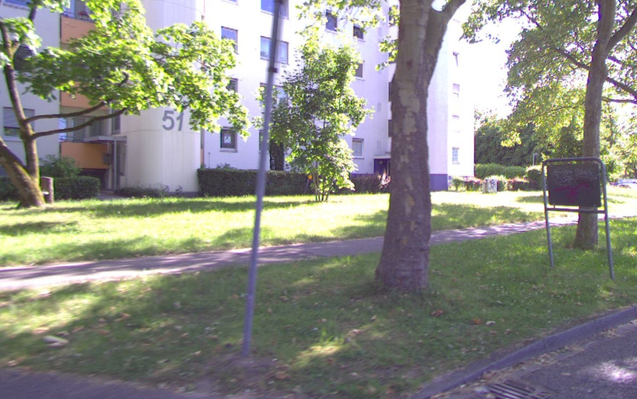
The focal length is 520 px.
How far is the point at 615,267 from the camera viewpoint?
700 centimetres

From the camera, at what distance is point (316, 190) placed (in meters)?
21.4

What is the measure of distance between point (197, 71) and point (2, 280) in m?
9.61

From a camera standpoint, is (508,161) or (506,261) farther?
(508,161)

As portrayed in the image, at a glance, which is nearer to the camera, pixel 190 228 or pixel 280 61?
pixel 280 61

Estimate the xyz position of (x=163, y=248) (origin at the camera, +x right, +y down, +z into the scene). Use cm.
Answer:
(-273, 83, 956)

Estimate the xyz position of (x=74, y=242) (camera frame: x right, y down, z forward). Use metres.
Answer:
(-4.17, 0.70, 9.36)

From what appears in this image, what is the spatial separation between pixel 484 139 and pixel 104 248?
6504 centimetres

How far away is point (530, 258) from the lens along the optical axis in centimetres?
878

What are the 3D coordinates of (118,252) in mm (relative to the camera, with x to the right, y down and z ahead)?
(-3329, 842, 9055)

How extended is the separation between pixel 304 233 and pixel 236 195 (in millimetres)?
9289

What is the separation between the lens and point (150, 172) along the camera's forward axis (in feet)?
76.0

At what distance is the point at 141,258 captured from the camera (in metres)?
8.67

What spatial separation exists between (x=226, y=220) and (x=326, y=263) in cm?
585

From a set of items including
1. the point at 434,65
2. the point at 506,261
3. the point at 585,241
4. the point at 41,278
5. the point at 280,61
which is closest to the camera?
the point at 280,61

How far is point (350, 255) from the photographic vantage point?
8.67 meters

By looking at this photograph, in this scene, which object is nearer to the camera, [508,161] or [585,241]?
[585,241]

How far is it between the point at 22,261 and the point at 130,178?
16.6m

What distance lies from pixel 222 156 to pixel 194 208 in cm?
1439

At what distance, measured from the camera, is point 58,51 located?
11.2 meters

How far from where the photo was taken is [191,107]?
13.8 meters

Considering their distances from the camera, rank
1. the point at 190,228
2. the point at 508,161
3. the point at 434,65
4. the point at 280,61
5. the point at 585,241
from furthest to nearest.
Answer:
the point at 508,161 → the point at 190,228 → the point at 585,241 → the point at 434,65 → the point at 280,61

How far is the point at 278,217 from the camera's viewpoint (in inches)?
603
